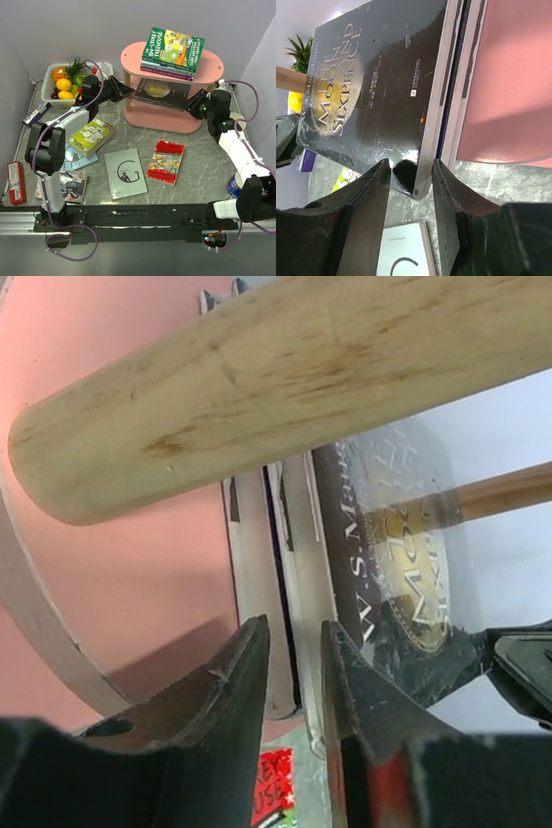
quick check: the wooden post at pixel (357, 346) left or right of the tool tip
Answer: Right.
